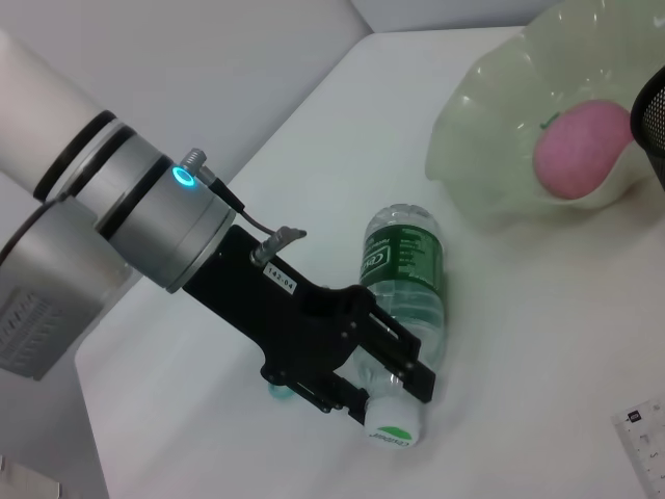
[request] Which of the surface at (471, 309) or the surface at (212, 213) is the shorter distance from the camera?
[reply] surface at (212, 213)
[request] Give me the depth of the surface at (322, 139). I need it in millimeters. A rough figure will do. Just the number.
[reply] 764
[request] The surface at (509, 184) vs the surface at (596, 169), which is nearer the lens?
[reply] surface at (596, 169)
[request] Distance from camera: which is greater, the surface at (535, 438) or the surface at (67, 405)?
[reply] surface at (67, 405)
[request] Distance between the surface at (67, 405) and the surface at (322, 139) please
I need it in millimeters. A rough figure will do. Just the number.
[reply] 497
